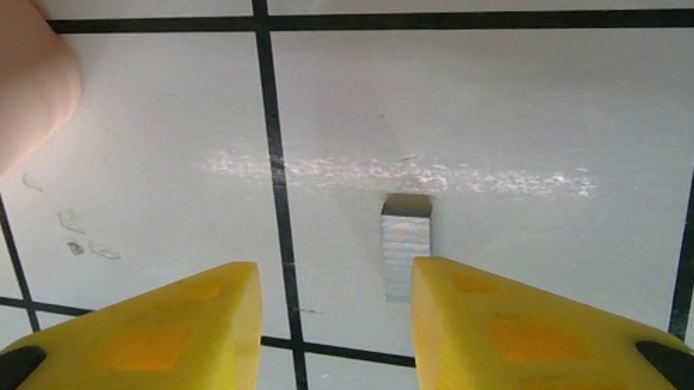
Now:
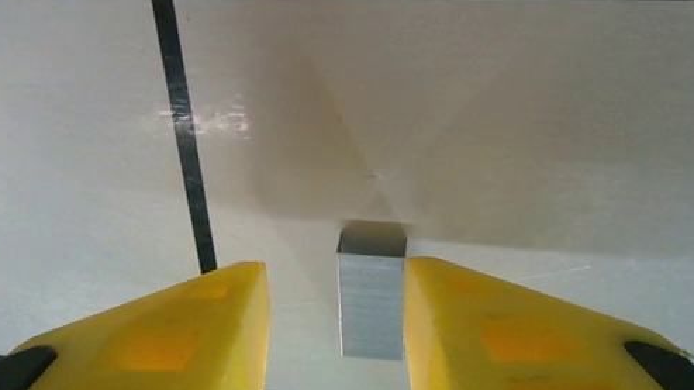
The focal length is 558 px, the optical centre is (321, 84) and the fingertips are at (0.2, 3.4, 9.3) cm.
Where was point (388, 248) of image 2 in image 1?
[419, 211]
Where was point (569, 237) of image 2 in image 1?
[551, 202]
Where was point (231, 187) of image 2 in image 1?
[304, 169]
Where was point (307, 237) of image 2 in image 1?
[358, 206]
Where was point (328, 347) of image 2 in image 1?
[374, 298]
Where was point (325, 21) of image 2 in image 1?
[372, 47]
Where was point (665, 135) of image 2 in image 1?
[610, 124]
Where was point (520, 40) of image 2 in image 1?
[504, 57]
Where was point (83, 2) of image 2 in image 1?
[209, 35]
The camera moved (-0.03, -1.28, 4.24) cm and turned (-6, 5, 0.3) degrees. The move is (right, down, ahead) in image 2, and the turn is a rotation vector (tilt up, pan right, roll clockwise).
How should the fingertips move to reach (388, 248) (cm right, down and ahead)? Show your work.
Same point in image 1: (419, 211)
Lens distortion: small
With the camera's turn undone = (419, 211) rotated by (6, -5, -0.3) degrees = (369, 149)
Shift in y = 149 - 248 = -99 px
Pixels from centre = 149 - 84 = 65 px
Depth = (focal length * move down - pixels from centre * move ahead) / shift = (558 * (-1.28) - 65 * 4.24) / (-99) = (-714.24 - 275.6) / (-99) = -989.84 / (-99) = 10.0 cm
Right of the camera = (x - centre x) * depth / focal length = (388 - 321) * 10.0 / 558 = 1.2 cm
Down from the camera = (y - centre y) * depth / focal length = (248 - 84) * 10.0 / 558 = 2.9 cm
From the fingertips = (right, down, depth) - fingertips = (1.2, 2.9, 10.0) - (0.2, 3.4, 9.3) = (1.0, -0.5, 0.7) cm
Between the fingers? maybe
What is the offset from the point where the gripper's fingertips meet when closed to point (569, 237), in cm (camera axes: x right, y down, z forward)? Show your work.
Same point in image 1: (551, 202)
Lens distortion: small
With the camera's turn undone = (551, 202) rotated by (6, -5, -0.3) degrees = (493, 138)
Shift in y = 138 - 237 = -99 px
Pixels from centre = 138 - 84 = 54 px
Depth = (focal length * move down - pixels from centre * move ahead) / shift = (558 * (-1.28) - 54 * 4.24) / (-99) = (-714.24 - 228.96) / (-99) = -943.2 / (-99) = 9.5 cm
Right of the camera = (x - centre x) * depth / focal length = (569 - 321) * 9.5 / 558 = 4.2 cm
Down from the camera = (y - centre y) * depth / focal length = (237 - 84) * 9.5 / 558 = 2.6 cm
From the fingertips = (right, down, depth) - fingertips = (4.2, 2.6, 9.5) - (0.2, 3.4, 9.3) = (4.0, -0.8, 0.2) cm
Between the fingers? maybe
